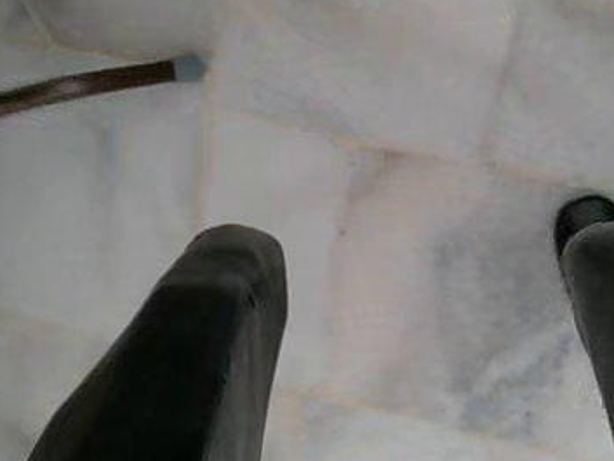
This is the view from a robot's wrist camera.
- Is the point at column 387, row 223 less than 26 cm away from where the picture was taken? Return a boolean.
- False
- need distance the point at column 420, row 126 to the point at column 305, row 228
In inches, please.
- 5.7 in.
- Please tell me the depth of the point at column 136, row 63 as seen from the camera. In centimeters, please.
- 69.4 cm.
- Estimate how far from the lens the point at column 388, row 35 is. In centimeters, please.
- 62.5 cm.
